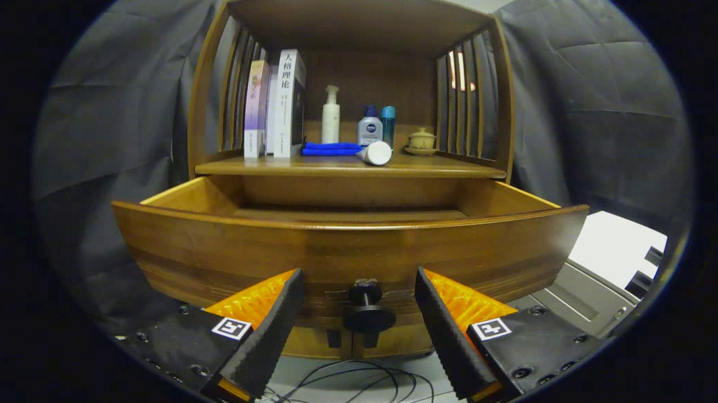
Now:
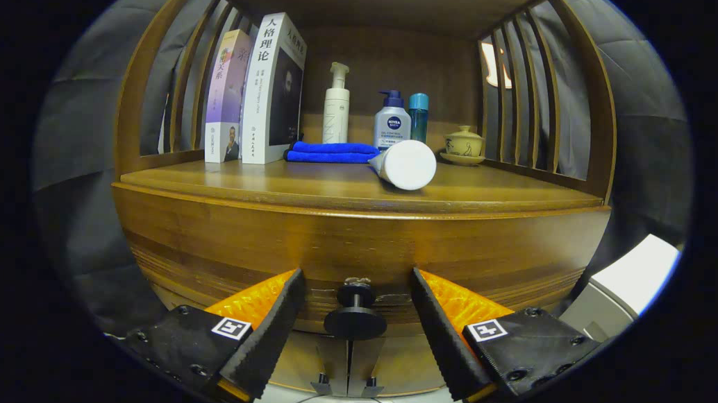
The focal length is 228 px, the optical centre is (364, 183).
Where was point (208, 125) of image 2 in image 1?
[247, 131]
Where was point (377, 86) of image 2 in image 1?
[358, 96]
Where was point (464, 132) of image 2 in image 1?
[421, 132]
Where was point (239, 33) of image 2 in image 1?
[263, 63]
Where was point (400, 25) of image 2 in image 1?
[376, 49]
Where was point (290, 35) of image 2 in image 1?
[299, 65]
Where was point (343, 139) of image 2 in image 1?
[336, 140]
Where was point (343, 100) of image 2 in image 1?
[335, 112]
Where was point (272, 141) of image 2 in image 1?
[292, 142]
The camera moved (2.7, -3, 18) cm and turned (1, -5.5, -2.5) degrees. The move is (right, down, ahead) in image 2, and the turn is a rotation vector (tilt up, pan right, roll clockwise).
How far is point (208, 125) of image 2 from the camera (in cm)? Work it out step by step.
In image 1: (247, 131)
Lens distortion: too large to triangulate
Depth ≈ 25.7 cm
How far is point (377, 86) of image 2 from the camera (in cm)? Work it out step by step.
In image 1: (358, 96)
Lens distortion: too large to triangulate
Depth ≈ 45.8 cm
